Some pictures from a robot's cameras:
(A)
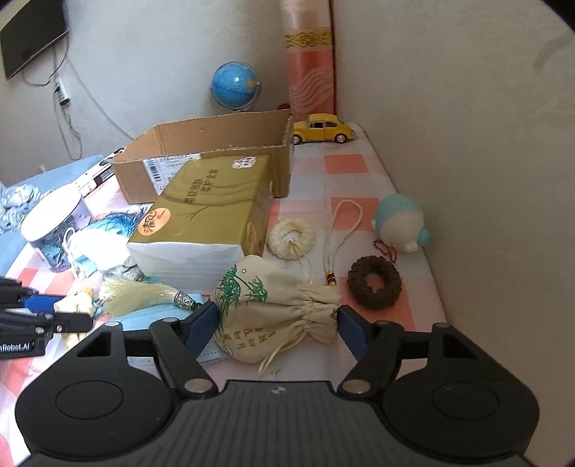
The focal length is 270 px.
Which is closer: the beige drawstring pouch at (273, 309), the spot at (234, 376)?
the beige drawstring pouch at (273, 309)
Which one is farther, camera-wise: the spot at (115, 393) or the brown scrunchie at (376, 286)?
the brown scrunchie at (376, 286)
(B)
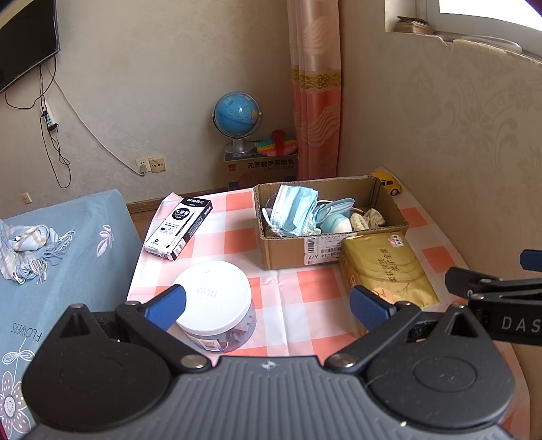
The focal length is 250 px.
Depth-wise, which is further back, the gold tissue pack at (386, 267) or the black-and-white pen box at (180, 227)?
the black-and-white pen box
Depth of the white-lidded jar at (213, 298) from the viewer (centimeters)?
roughly 26.8 cm
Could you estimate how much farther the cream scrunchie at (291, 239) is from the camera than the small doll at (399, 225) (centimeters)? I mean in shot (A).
roughly 3.8 cm
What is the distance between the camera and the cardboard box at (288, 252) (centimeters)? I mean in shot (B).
roughly 35.0 cm
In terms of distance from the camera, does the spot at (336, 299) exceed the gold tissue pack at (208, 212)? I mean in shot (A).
nope
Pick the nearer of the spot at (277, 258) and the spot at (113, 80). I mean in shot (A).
the spot at (277, 258)
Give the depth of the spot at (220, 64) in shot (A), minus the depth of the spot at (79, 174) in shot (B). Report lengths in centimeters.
-19.6 cm
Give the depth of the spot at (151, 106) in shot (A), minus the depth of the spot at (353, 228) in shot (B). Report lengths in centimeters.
78.3 cm
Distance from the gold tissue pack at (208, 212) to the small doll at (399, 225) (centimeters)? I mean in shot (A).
roughly 15.1 cm
